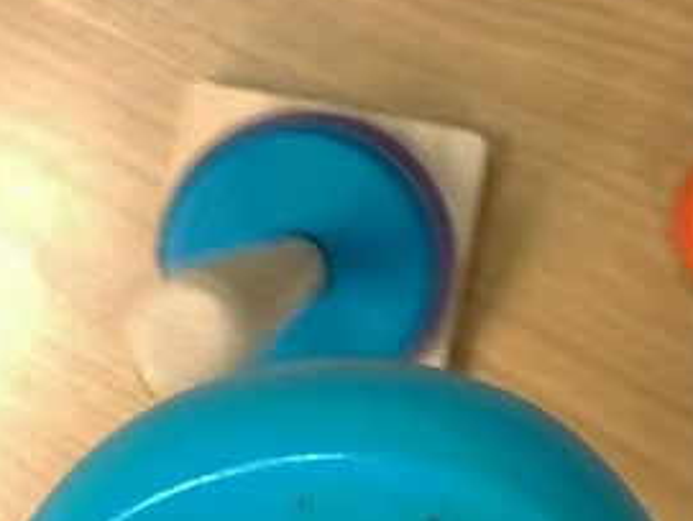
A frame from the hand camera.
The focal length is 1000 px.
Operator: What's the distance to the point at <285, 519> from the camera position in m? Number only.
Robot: 0.076
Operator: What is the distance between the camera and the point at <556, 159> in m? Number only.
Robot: 0.288
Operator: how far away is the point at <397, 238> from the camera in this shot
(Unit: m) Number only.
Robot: 0.230
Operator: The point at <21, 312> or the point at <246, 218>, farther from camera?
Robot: point at <21, 312>
